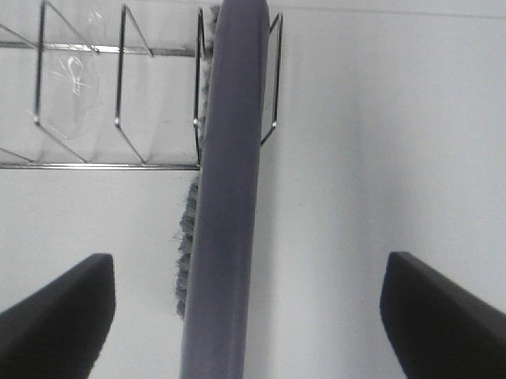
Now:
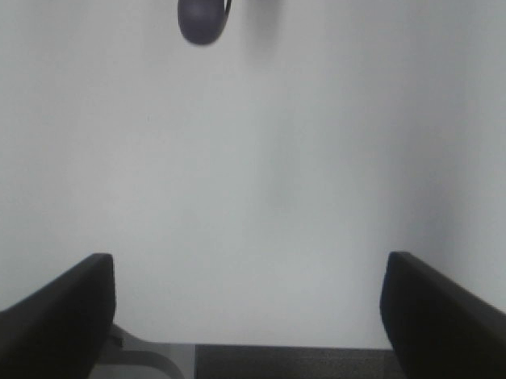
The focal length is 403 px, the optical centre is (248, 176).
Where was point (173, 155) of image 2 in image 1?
out of view
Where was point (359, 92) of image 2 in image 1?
out of view
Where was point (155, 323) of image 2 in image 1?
out of view
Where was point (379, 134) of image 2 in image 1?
out of view
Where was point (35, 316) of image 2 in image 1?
on the gripper
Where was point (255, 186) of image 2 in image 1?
out of view
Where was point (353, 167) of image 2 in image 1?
out of view
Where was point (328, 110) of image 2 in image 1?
out of view
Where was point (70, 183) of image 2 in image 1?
out of view
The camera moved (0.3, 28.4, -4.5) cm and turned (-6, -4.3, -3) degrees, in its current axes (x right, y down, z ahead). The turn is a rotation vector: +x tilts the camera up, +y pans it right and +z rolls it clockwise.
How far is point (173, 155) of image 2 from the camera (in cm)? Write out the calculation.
Same point in image 1: out of view, so can't triangulate
Depth by eye ≈ 34.8 cm
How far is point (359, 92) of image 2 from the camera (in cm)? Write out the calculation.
Same point in image 1: out of view, so can't triangulate
Depth by eye ≈ 35.4 cm
